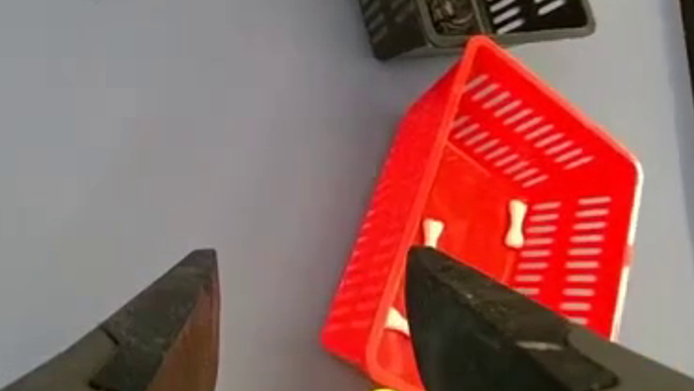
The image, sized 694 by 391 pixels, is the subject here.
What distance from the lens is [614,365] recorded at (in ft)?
0.230

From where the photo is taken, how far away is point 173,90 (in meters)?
0.247

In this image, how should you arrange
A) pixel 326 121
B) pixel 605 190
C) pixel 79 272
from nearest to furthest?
pixel 79 272 → pixel 326 121 → pixel 605 190

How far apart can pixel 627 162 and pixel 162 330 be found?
0.283 metres

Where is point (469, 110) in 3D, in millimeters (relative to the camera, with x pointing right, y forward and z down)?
(58, 303, -41)

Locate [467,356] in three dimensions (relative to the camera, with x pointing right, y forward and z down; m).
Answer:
(0.016, 0.086, 0.022)

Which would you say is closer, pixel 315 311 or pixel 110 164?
pixel 110 164

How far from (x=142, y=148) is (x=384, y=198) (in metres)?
0.107

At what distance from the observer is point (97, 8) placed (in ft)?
0.771

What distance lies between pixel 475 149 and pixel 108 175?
0.186 m

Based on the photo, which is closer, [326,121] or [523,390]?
[523,390]

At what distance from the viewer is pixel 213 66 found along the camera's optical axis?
0.259 m

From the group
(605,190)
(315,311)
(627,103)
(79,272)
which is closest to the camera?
(79,272)

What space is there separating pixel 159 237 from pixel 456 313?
16.9 centimetres

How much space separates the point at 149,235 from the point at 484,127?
0.171m

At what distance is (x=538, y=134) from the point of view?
1.008ft

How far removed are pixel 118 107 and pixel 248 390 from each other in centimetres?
12.4

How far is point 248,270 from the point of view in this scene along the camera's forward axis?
0.249 meters

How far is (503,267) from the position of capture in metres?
0.326

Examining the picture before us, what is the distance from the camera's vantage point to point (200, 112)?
0.825 feet

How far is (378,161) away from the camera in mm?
299

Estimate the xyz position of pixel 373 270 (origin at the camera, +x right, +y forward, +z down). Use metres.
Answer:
(0.009, 0.243, 0.029)

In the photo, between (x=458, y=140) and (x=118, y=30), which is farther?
(x=458, y=140)
